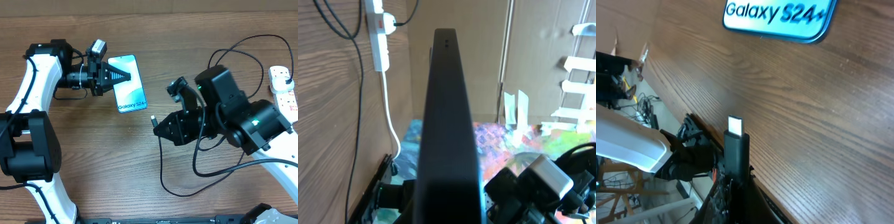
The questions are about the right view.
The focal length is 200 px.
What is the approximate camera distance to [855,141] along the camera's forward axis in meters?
0.302

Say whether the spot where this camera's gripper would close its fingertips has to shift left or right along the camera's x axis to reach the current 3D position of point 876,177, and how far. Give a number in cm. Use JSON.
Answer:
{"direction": "right", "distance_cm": 18.6}

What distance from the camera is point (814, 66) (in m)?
0.347

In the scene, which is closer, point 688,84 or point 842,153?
point 842,153

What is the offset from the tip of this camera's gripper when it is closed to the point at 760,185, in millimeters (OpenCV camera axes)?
(33, 114, 315)

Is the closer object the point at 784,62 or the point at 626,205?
the point at 784,62

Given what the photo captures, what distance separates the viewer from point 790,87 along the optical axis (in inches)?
14.76

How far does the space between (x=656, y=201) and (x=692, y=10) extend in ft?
7.733

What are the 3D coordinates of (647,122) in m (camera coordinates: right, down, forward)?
(-1.227, 0.129, 2.509)

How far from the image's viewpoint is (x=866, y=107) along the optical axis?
0.295 m

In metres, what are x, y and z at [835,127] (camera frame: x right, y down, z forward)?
(0.143, 0.025, 0.322)

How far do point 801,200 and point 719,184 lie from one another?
1.049 feet

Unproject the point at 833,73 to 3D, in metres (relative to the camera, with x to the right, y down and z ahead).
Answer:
(0.142, -0.063, 0.327)

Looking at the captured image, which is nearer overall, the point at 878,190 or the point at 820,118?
the point at 878,190

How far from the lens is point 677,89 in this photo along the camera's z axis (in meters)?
0.633

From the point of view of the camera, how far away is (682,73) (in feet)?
2.017

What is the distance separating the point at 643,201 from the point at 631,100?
4.687 feet

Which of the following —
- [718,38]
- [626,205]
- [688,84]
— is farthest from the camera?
[626,205]

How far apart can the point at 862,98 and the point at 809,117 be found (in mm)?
86

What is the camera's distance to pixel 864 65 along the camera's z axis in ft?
0.977

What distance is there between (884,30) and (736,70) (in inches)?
11.14

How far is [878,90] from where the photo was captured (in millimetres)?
286

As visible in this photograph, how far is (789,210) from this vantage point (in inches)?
14.47

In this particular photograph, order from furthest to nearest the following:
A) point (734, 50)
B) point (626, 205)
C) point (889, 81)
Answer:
point (626, 205) > point (734, 50) > point (889, 81)

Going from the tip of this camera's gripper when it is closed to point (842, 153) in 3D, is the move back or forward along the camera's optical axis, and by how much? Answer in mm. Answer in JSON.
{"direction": "forward", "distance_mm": 218}

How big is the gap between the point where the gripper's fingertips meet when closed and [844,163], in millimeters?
270

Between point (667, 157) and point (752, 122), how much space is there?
0.182m
